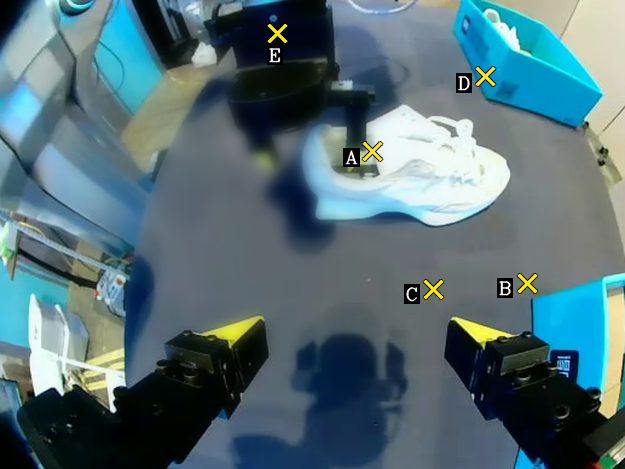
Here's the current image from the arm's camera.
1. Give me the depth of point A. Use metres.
Maybe 0.294 m.
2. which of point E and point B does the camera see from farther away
Point B lies farther out.
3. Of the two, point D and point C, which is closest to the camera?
Pretty sure it's point C.
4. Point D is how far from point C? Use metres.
Looks like 0.461 m.
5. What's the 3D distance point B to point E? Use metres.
Close to 0.414 m.
